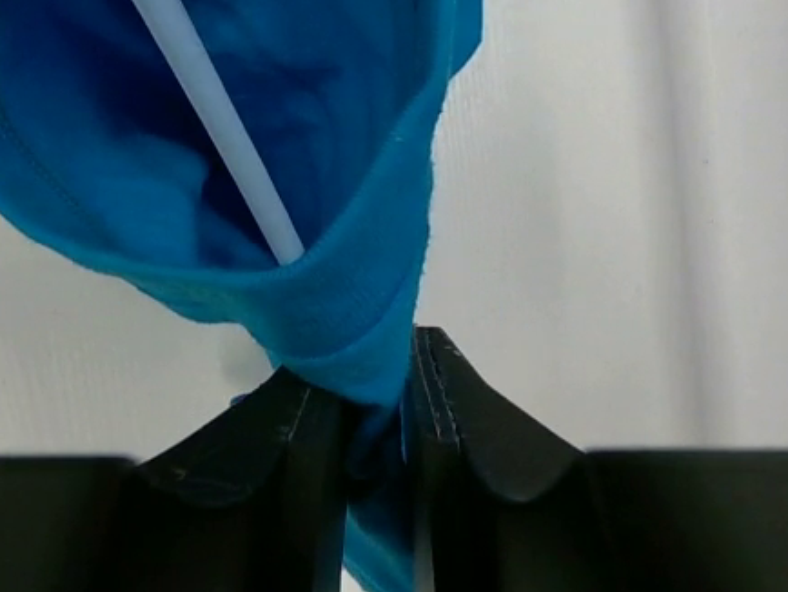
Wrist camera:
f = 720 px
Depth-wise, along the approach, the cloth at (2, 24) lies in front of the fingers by 0.043 meters.
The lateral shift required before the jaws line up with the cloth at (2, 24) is 0.075 meters left.
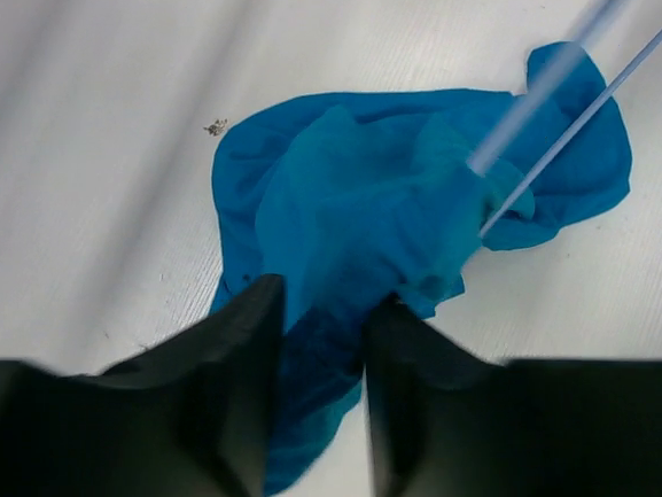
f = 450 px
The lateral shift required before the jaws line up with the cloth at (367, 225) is 0.014 meters right.
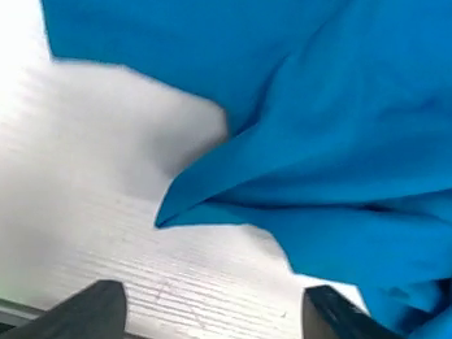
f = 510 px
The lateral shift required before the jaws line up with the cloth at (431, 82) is 0.090 meters right.
